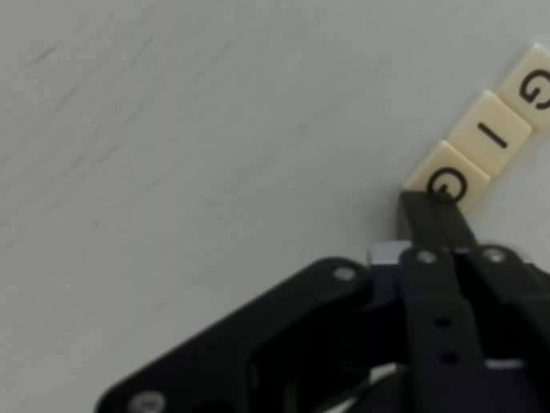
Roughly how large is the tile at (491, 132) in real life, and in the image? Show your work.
True size: about 1.9 cm
Opposite edges: (469, 159), (512, 109)
Apparent size = sqrt((512 - 469)^2 + (159 - 109)^2) = 66 px
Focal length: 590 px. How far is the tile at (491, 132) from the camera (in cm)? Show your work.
Distance = focal length * true size / apparent size = 590 * 1.9 / 66 = 17.0 cm
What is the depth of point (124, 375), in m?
0.17
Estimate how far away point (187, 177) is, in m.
0.16
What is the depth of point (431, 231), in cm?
14.2
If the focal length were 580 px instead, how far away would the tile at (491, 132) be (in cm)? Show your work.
Distance = focal length * true size / apparent size = 580 * 1.9 / 66 = 16.7 cm
